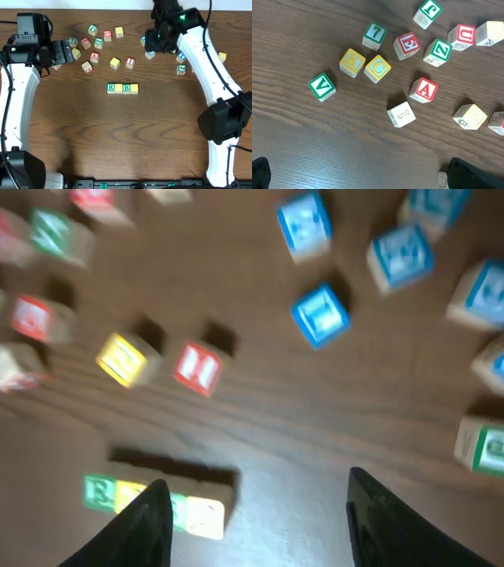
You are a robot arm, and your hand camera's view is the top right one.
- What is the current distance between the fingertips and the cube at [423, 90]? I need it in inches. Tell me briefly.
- Distance from the fingertips to the cube at [423, 90]: 8.7 inches.
